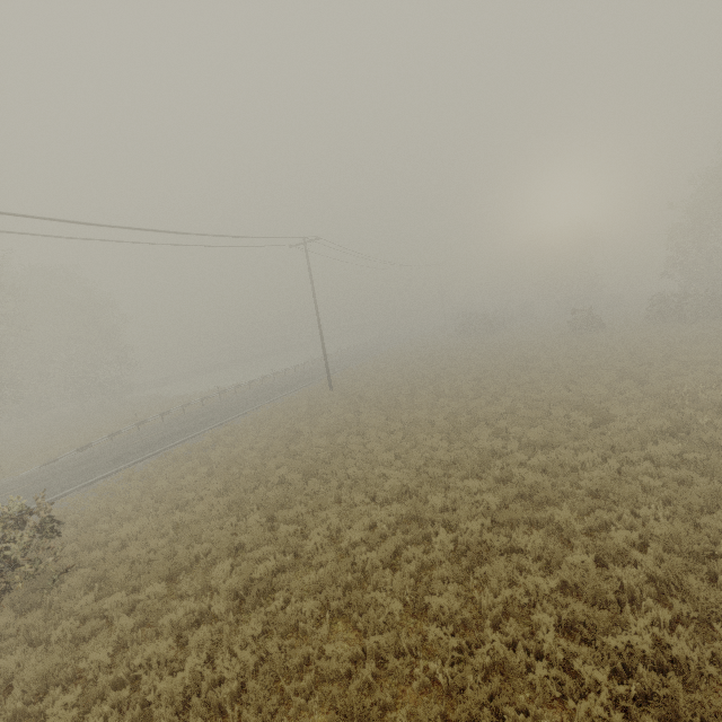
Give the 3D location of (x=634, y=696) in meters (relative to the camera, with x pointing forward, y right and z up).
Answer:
(5.20, 3.94, -4.84)

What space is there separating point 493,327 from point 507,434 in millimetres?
34573

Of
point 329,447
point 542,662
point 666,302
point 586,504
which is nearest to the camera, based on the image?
point 542,662

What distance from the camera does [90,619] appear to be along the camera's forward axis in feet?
26.6

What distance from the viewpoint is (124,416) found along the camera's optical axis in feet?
108

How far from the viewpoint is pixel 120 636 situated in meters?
7.65

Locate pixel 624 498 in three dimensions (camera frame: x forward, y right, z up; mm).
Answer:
(9164, 6687, -3479)

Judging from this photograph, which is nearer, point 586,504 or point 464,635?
point 464,635

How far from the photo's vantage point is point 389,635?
6.26 m

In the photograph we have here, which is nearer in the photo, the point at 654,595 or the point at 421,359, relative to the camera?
the point at 654,595

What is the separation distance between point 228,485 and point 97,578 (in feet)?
16.3

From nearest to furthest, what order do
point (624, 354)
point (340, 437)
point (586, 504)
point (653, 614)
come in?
point (653, 614) → point (586, 504) → point (340, 437) → point (624, 354)

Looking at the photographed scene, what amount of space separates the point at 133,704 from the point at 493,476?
997 centimetres

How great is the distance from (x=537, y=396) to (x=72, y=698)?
18415 mm

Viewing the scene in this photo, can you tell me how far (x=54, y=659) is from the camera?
23.1ft

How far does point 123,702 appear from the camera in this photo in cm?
602

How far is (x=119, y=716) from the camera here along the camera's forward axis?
5.91m

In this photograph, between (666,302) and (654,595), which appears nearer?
(654,595)

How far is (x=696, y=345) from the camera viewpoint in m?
21.5
